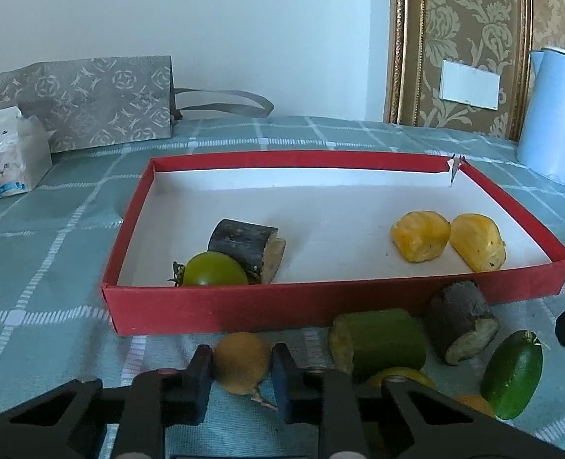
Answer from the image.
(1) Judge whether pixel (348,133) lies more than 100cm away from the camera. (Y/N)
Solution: N
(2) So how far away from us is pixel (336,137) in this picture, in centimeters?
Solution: That's 53.1cm.
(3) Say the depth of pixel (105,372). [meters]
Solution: Its depth is about 0.153m.
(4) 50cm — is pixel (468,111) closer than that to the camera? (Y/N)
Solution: N
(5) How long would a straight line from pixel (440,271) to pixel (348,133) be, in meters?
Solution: Looks like 0.356m.
